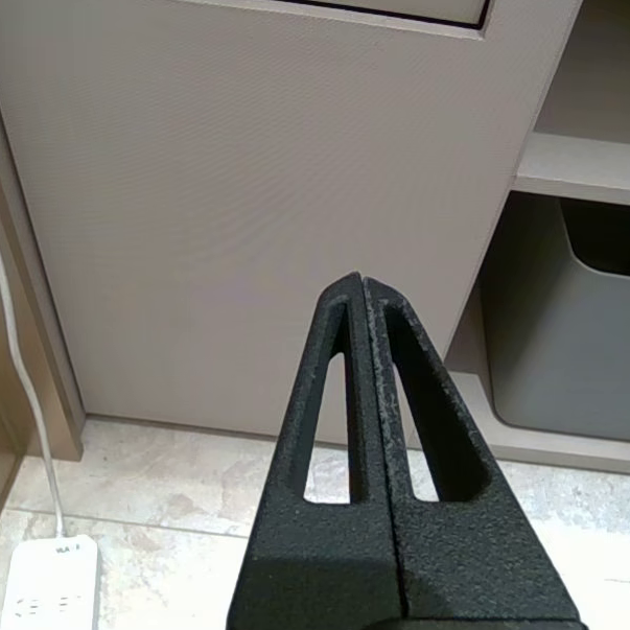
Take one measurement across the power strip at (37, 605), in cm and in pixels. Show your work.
Real size ≈ 9.4 cm
Opposite edges: (4, 602), (96, 612)
Size in the image = √((96 − 4)² + (612 − 602)²) = 93 px
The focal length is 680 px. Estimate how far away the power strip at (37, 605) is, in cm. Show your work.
Distance from the camera = focal length × real size ÷ size in the image = 680 × 9.4 ÷ 93 = 68.7 cm
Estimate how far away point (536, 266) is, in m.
0.73
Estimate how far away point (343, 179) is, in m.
0.54
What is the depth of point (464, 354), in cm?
93.2
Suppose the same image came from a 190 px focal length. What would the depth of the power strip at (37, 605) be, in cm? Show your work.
Distance from the camera = focal length × real size ÷ size in the image = 190 × 9.4 ÷ 93 = 19.2 cm
